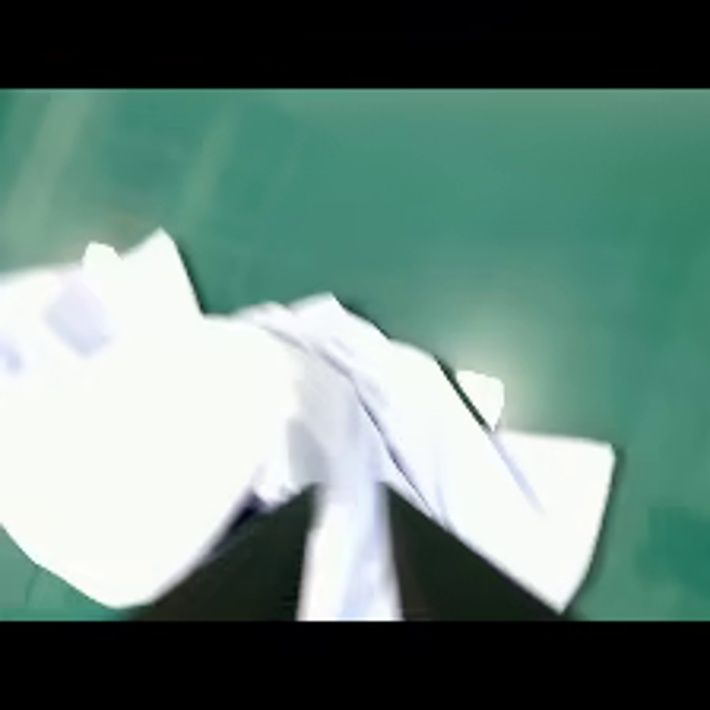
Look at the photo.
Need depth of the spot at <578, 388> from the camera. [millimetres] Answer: Close to 408 mm.
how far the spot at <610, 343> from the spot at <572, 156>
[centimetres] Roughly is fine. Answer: ~11 cm
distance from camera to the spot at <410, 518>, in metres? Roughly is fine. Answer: 0.14 m, roughly.
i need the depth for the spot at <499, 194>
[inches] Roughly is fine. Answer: Somewhere near 17 in.
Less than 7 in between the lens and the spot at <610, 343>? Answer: No
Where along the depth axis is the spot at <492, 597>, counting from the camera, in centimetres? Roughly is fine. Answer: 11 cm from the camera.
